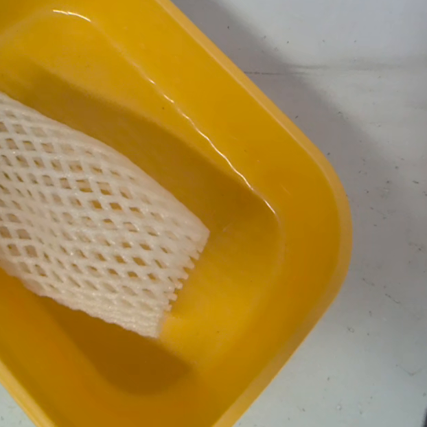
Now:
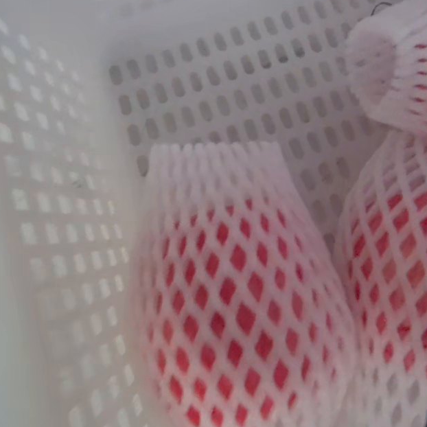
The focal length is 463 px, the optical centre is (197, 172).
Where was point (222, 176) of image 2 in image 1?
out of view
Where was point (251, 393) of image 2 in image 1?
out of view
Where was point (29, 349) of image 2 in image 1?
out of view
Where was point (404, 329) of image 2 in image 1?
out of view
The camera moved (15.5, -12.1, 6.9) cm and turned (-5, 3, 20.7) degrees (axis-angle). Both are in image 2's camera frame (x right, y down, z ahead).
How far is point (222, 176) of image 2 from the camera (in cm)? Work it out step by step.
Same point in image 1: out of view, so can't triangulate
Estimated depth ≈ 16.5 cm
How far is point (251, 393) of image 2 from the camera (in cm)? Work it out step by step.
Same point in image 1: out of view, so can't triangulate
Estimated depth ≈ 14.1 cm
